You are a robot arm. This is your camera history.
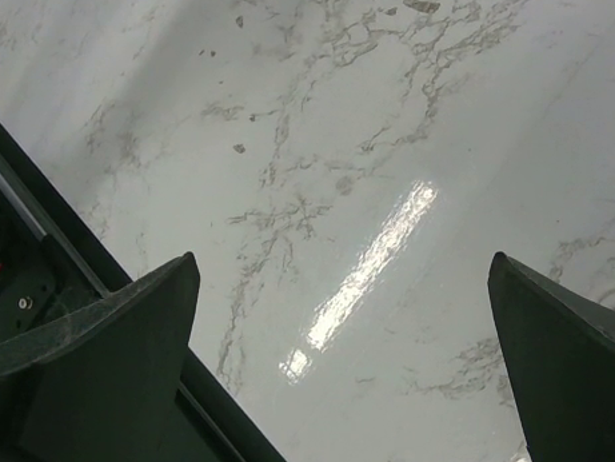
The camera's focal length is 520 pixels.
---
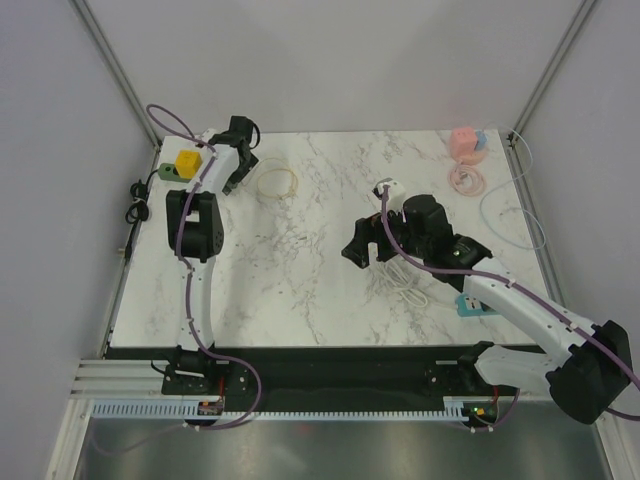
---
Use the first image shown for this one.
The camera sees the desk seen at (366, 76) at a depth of 35.8 cm.
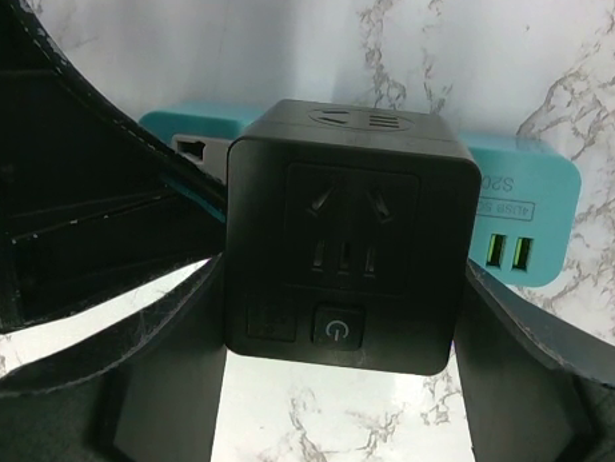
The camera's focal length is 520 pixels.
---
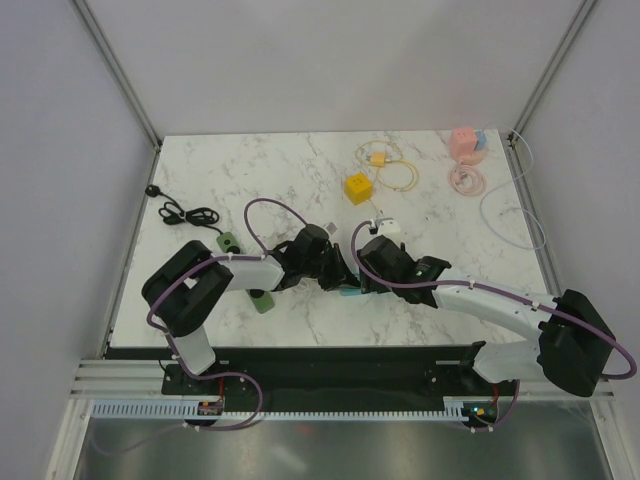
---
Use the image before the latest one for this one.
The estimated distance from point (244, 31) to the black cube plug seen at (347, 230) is 12.3 cm.
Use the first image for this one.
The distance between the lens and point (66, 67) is 49.5 cm.
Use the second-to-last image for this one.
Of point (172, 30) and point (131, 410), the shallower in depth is point (131, 410).
